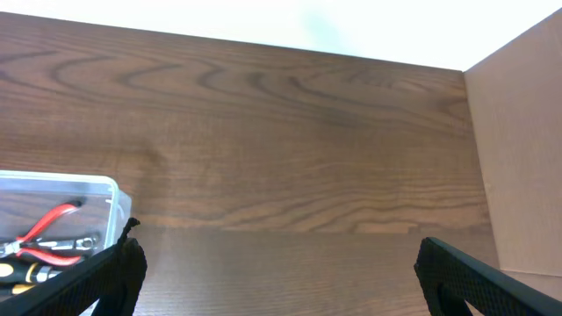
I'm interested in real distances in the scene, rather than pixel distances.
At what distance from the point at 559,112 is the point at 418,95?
0.216 m

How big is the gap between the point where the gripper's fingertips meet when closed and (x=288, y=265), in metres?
0.382

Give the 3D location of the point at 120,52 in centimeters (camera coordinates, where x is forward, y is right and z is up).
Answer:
(50.5, -28.1, 18.7)

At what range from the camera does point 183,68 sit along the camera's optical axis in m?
0.515

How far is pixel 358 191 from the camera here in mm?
505

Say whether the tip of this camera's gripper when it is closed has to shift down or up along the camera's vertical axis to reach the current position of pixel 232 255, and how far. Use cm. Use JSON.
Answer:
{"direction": "down", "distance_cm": 11.9}

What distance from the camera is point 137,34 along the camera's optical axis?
51.9 centimetres

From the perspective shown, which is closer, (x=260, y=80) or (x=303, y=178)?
(x=303, y=178)

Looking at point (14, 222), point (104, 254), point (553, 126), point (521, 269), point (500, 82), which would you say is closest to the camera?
point (104, 254)

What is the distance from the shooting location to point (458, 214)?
0.527 metres

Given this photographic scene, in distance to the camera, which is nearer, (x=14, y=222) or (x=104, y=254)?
(x=104, y=254)

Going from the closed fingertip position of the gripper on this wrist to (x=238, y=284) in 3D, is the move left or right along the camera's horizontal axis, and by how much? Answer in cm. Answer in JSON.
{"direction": "left", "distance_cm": 6.1}

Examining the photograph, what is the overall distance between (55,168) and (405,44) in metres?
0.645

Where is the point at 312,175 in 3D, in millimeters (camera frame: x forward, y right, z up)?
(499, 59, -32)

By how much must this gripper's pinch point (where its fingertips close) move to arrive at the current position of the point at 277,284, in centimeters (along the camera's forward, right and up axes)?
(34.6, -0.2, -16.4)

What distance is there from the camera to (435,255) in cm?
8.5

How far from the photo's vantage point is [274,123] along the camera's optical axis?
1.689 ft

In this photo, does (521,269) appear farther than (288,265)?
Yes

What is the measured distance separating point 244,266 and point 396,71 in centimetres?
48.3

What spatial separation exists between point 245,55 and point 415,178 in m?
0.397

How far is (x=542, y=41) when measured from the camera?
47.6 cm

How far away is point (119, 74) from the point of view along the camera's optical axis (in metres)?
0.493

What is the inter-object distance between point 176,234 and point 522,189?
0.586 meters

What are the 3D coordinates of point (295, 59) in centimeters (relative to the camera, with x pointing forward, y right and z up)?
(55.9, 3.4, 19.1)

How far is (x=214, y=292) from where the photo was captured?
0.423m

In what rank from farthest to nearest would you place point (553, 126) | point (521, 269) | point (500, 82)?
point (500, 82) → point (521, 269) → point (553, 126)
